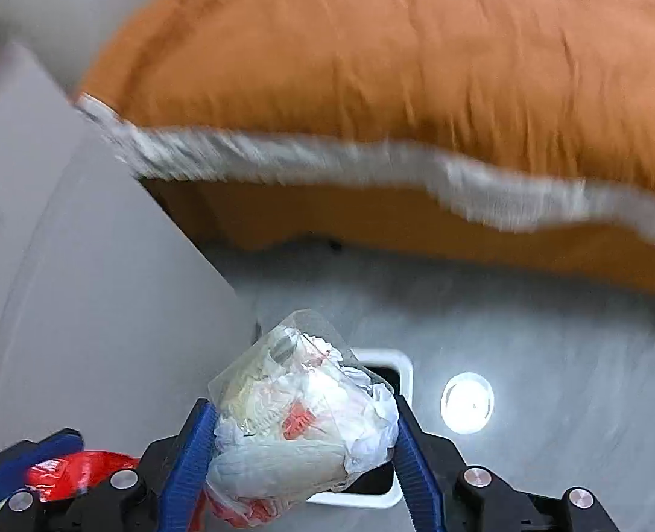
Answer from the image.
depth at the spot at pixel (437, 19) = 19.2 inches
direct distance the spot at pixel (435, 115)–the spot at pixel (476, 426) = 23.4 inches
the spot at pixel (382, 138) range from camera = 18.1 inches
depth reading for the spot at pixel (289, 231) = 29.7 inches
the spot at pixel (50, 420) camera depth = 9.8 inches
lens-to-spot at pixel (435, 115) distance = 16.5 inches
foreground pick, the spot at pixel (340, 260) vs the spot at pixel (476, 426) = the spot at pixel (476, 426)
